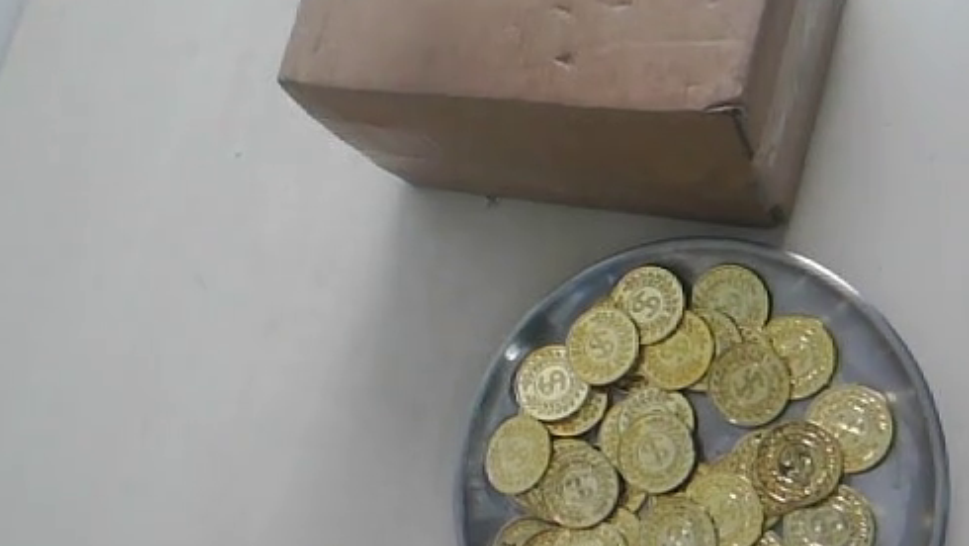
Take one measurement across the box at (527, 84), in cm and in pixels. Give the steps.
Real span: about 21.5 cm
Edges: (281, 84), (821, 84)
Apparent span = 821 - 281 = 540 px
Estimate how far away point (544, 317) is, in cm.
42.8
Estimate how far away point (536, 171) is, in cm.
41.3
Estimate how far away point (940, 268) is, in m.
0.383
